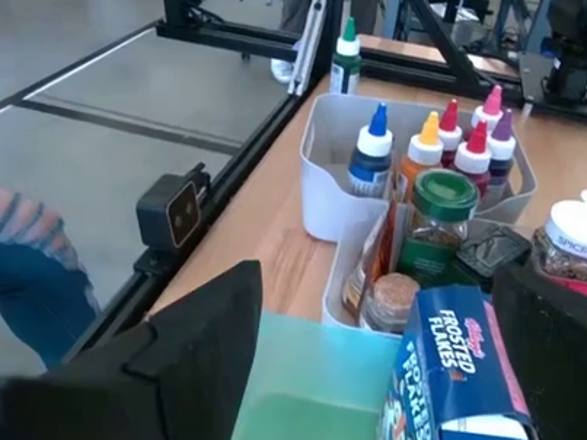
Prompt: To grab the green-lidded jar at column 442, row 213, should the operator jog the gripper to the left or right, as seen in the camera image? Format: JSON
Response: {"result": "right"}

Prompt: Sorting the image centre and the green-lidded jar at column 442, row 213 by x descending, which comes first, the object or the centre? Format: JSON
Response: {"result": "the object"}

